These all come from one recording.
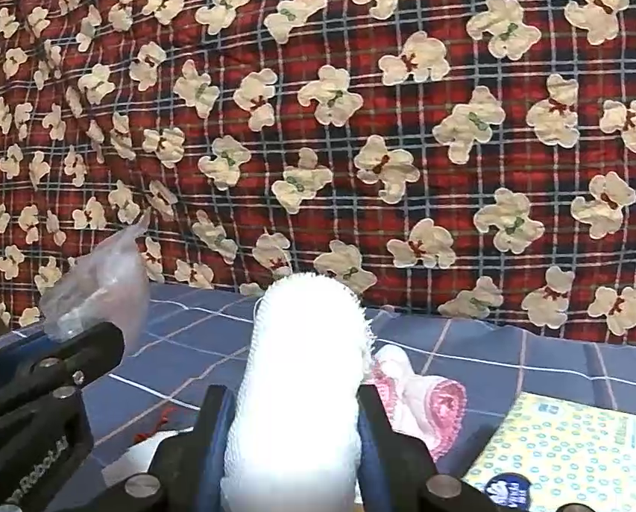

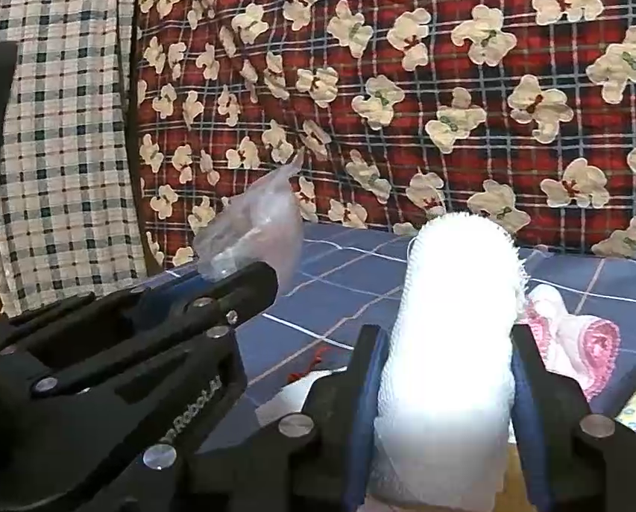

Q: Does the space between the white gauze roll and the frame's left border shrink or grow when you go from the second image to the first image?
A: Shrink
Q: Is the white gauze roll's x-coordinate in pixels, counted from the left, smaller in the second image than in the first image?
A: No
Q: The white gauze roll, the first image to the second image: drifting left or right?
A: Right
